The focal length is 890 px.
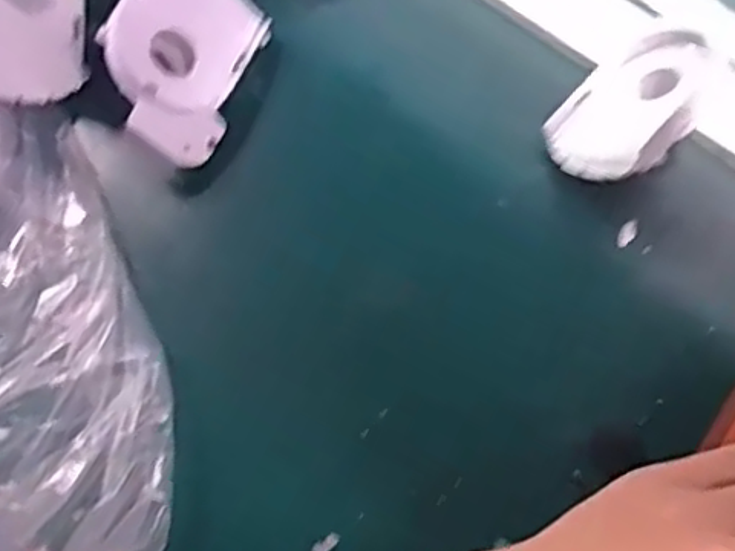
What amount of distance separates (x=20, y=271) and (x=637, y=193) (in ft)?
0.96

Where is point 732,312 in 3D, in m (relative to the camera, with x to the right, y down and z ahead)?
(0.169, 0.017, 0.403)

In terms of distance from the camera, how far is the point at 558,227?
42.7cm

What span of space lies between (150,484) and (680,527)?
0.678 feet

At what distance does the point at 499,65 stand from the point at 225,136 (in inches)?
5.68

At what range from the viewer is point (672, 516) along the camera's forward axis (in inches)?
10.74

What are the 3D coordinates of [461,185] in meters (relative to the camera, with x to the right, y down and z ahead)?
(0.047, -0.044, 0.439)

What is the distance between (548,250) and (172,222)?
0.18 meters

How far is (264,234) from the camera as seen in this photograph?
1.394 feet

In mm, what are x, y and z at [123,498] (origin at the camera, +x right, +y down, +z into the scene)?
(-99, 91, 363)

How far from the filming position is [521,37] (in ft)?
1.50

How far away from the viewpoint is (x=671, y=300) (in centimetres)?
40.8

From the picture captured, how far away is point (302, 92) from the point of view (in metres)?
0.45

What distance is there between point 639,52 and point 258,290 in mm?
220

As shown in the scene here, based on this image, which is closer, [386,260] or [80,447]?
[80,447]

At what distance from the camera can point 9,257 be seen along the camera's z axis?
41.6 centimetres

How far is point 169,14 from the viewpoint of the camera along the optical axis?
42.9 cm

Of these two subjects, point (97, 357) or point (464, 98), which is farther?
point (464, 98)

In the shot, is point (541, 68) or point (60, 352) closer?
point (60, 352)

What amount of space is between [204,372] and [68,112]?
151mm

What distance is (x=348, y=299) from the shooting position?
0.43m
